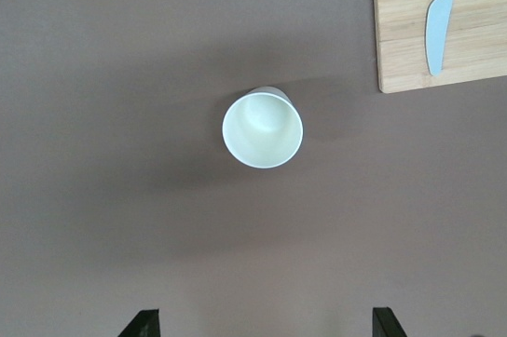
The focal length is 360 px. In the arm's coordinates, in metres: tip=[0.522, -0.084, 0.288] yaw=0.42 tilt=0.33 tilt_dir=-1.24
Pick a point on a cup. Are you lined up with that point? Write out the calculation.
Cup: pixel (262, 126)
Where the gripper would land: (283, 140)
Offset right in the image ≈ -0.025 m
Offset up in the image ≈ 0.005 m
Image right, in the arm's axes = (cos(yaw), sin(yaw)) = (cos(0.42), sin(0.42)) = (0.913, 0.408)
Image up, in the arm's axes = (-sin(yaw), cos(yaw)) = (-0.408, 0.913)
Move = offset right * image right + offset up * image up = -0.025 * (0.913, 0.408) + 0.005 * (-0.408, 0.913) = (-0.025, -0.006) m
Goal = tip + move = (0.522, -0.084) + (-0.025, -0.006) = (0.497, -0.090) m
Distance to move = sqrt((-0.025)^2 + (-0.006)^2) = 0.026 m
Lined up (within 0.02 m)? 0.026 >= 0.02, so no
